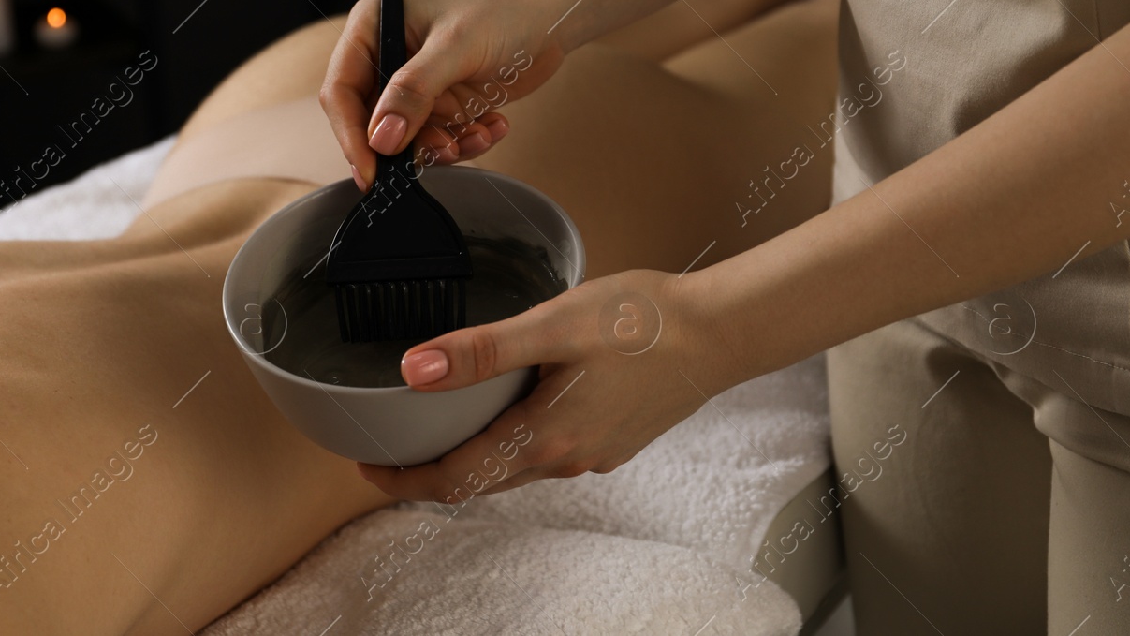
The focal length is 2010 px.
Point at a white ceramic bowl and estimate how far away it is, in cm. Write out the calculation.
Position in the image: (387, 407)
Edge pixels: (270, 395), (557, 206)
Apparent size = sqrt((557 - 270)**2 + (395 - 206)**2) = 344 px
Physical size ~ 14.7 cm
Distance from the camera = focal length * physical size / apparent size = 2010 * 14.7 / 344 = 85.9 cm
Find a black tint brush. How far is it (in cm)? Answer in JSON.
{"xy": [395, 214], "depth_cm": 86.2}
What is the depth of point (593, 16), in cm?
100.6
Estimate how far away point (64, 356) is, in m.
0.93
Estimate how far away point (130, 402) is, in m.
0.92
